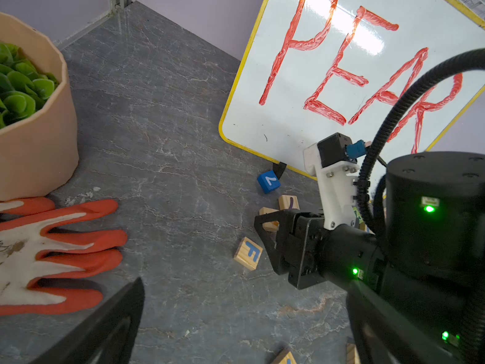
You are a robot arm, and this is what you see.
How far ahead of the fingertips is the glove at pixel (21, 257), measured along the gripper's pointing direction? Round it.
3 in
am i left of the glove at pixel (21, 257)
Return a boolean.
false
